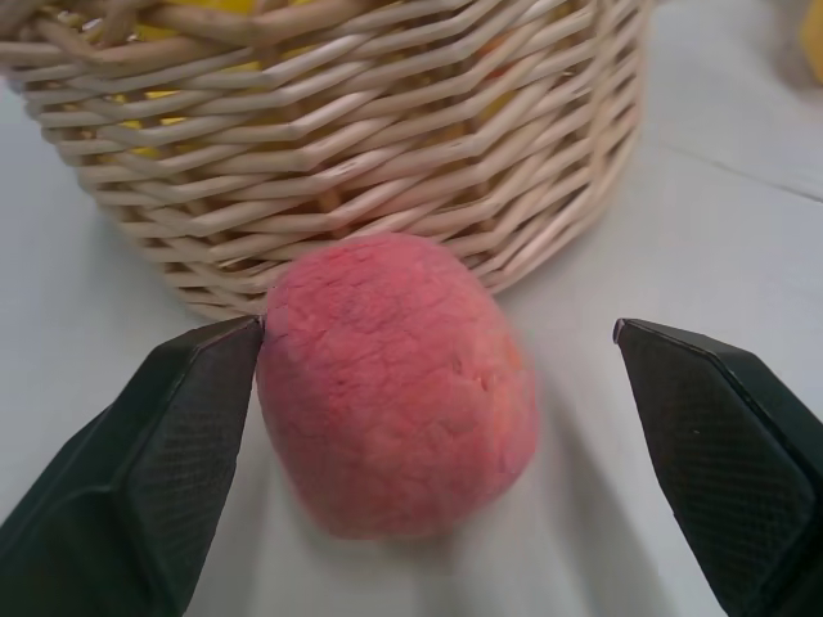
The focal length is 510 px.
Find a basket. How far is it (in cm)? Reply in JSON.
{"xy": [244, 134], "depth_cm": 10.6}
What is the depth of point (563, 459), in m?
0.125
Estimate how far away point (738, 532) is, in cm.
6.5
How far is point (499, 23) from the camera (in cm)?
10.3
